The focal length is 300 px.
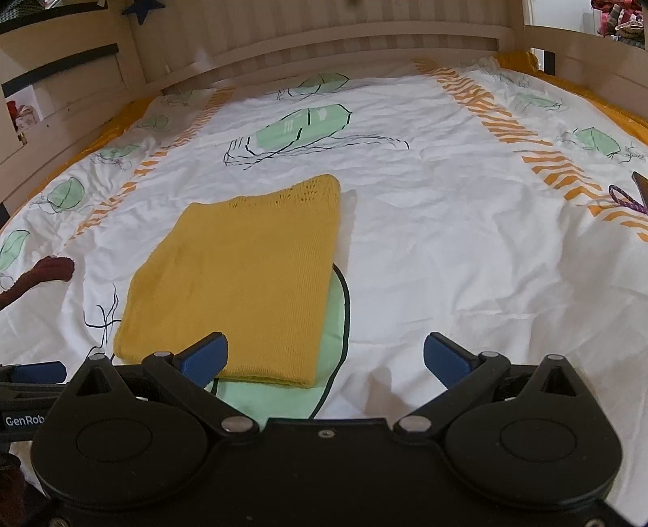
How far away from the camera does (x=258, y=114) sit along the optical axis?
79.5cm

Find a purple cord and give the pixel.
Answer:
(625,200)

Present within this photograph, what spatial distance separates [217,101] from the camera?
101.6 cm

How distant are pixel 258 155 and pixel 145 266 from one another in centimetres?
34.6

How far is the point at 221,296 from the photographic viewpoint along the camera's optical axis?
227 mm

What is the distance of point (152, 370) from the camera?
72 mm

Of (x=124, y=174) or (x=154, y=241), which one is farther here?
(x=124, y=174)

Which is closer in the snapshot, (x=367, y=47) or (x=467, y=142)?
(x=467, y=142)

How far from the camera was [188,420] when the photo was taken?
0.176ft

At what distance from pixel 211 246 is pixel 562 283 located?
12.23 inches

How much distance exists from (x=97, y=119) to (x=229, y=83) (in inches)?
24.60

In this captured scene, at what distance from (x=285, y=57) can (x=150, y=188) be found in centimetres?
99.1

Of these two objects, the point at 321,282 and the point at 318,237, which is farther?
the point at 318,237

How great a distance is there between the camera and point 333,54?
1.108 m

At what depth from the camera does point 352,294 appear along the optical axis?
22.9cm

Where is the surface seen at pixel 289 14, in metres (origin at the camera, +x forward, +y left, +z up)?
(0.981, 0.168, 1.103)

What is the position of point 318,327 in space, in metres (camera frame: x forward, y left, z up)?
(0.202, 0.007, -0.041)

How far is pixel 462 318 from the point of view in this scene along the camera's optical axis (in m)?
0.197
